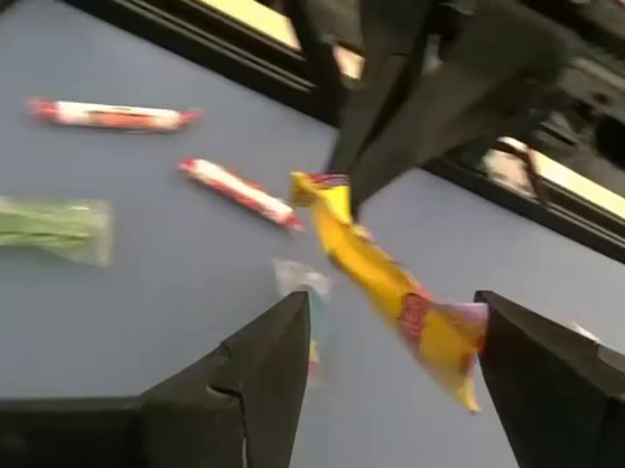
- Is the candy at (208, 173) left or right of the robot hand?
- Left.
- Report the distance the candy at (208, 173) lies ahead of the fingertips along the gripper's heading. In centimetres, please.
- 15.4 cm.
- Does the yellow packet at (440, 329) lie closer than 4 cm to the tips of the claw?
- Yes.
